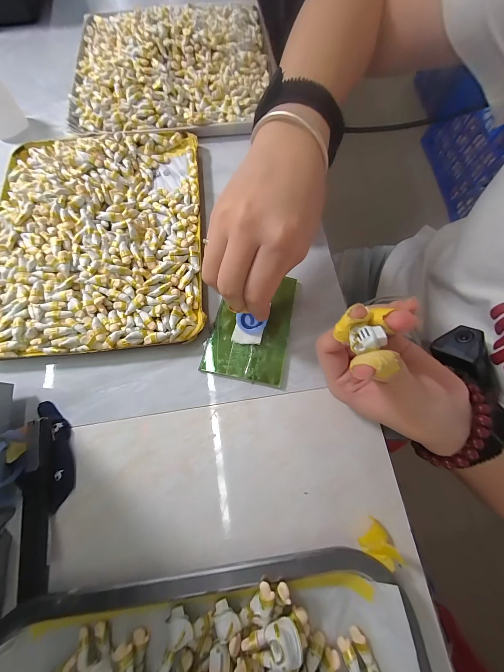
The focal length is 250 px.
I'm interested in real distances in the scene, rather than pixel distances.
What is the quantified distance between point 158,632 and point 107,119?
1.514 feet

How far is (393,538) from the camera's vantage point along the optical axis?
0.178m

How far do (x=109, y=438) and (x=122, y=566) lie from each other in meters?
0.083

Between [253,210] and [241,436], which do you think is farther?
[241,436]

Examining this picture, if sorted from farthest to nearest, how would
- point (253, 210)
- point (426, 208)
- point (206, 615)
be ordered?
point (426, 208), point (206, 615), point (253, 210)

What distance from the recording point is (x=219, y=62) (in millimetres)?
304

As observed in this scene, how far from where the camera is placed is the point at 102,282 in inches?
8.47

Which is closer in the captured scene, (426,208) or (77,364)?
(77,364)

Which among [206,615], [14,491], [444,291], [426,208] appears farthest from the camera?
[426,208]

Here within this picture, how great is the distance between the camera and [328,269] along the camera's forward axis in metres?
0.243

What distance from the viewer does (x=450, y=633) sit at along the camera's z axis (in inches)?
25.67

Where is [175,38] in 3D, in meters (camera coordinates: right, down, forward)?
(-0.091, -0.353, 0.299)

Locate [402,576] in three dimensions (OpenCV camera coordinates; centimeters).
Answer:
(10.3, 16.4, 17.2)

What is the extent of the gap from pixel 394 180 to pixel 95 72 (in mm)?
1294

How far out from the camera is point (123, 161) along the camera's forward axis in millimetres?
262

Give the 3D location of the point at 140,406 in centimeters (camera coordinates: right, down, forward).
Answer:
(-9.2, 5.8, 20.8)

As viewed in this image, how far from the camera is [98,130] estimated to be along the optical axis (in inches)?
10.93

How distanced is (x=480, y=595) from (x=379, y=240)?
1.396 meters

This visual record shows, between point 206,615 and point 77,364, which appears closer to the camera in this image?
point 206,615

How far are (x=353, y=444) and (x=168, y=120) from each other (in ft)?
1.212

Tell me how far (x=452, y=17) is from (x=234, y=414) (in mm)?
337

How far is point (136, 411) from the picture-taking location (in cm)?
20.6

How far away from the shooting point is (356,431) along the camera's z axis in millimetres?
196
